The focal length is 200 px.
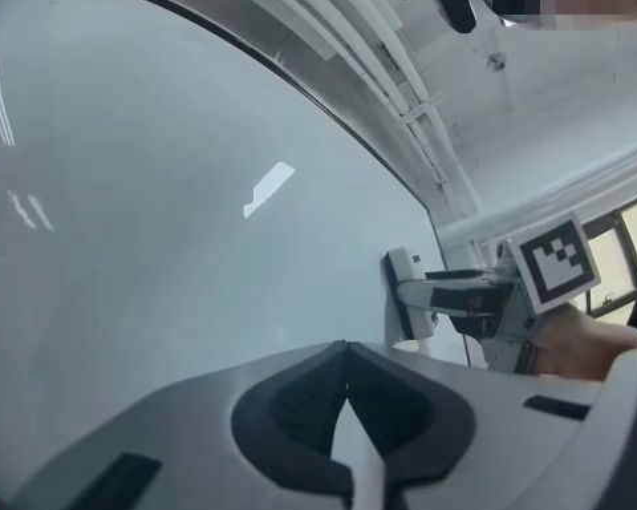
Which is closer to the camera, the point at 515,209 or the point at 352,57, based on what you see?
the point at 352,57

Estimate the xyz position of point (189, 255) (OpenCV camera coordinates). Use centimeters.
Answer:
(-7.5, 0.1, 10.9)

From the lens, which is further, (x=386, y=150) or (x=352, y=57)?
(x=386, y=150)

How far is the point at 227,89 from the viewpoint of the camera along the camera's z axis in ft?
0.51

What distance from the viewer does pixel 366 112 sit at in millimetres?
1659

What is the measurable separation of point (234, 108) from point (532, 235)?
284 mm

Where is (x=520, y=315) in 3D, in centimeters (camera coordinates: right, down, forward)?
(16.4, 5.4, 11.3)

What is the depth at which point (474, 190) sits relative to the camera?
4.645 feet

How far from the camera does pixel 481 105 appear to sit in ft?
4.79

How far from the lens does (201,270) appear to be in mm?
112

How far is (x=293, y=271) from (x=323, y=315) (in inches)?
1.72

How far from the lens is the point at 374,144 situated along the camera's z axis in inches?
58.00

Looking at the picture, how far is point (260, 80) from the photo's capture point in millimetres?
194

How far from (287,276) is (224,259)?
4.7 centimetres

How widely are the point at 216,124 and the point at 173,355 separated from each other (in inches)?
6.58

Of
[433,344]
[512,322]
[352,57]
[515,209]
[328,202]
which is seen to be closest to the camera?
[512,322]

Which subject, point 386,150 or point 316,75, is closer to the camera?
point 316,75

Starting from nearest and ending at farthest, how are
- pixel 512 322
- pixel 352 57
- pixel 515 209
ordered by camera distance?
pixel 512 322 < pixel 352 57 < pixel 515 209

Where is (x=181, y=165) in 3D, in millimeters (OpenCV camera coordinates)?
(-93, -58, 116)

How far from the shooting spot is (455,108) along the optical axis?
1.57 m

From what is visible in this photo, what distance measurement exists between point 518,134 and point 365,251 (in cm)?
276.6

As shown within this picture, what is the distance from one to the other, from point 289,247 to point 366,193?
0.19 m

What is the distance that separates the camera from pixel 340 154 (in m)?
0.27
